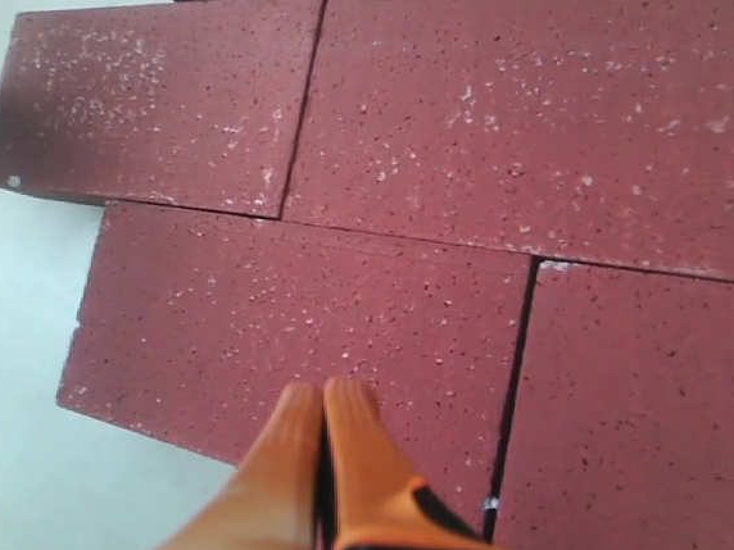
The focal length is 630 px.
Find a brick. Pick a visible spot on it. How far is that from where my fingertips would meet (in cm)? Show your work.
Where the fingertips would meet: at (326, 429), depth ≈ 12.0 cm
Brick: at (164, 104), depth ≈ 36.6 cm
Ahead = object depth − fingertip depth = 36.6 − 12.0 = 24.6 cm
Right of the fingertips ≈ -9.4 cm
Down from the fingertips ≈ -12.3 cm
Straight-line distance = √(ahead² + right² + down²) = √(24.6² + (-9.4)² + (-12.3)²) = 29.1 cm
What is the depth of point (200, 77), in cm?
35.7
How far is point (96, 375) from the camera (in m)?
0.349
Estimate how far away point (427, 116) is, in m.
0.294
